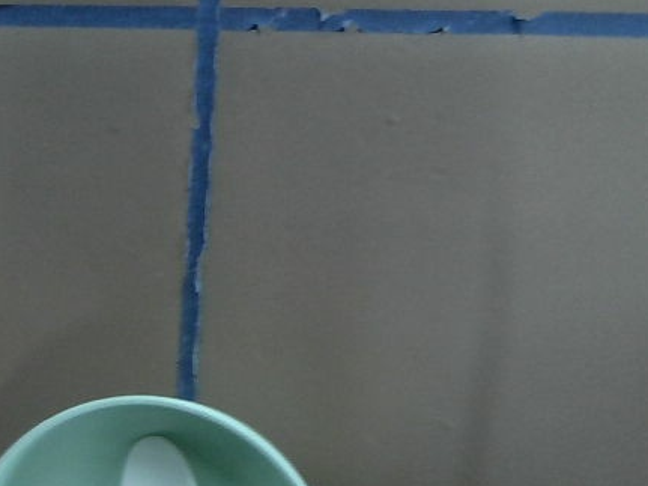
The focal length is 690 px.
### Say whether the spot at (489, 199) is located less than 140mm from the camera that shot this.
no

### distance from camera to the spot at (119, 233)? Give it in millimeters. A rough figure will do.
295mm

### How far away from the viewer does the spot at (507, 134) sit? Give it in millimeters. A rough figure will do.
289mm

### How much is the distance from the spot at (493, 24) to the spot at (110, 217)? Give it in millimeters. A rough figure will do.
179mm

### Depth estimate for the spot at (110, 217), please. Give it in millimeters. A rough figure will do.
296mm

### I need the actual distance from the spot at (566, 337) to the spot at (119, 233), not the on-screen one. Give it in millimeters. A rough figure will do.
190mm

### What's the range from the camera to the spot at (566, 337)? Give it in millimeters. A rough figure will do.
284mm

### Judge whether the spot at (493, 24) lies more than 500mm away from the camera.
no

